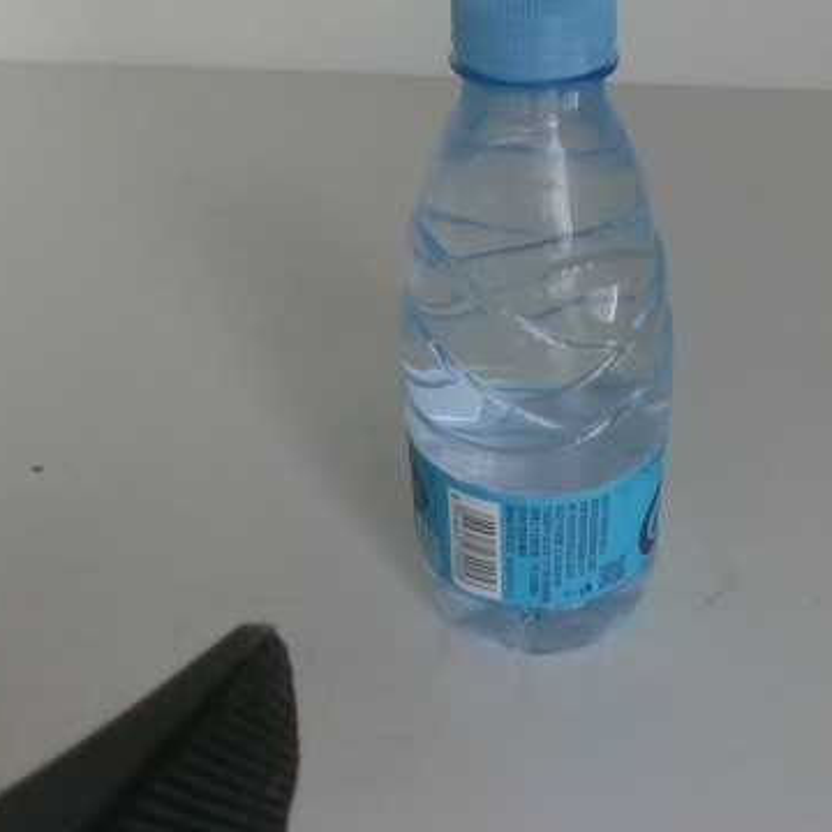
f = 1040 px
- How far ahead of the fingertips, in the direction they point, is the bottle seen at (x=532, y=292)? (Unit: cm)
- 11.0 centimetres
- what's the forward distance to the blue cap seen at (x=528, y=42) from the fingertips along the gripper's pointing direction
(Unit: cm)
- 10.3 centimetres
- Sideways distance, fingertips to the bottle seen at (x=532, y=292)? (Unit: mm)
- 13 millimetres to the left
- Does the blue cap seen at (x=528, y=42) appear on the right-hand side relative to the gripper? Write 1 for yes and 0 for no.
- 0
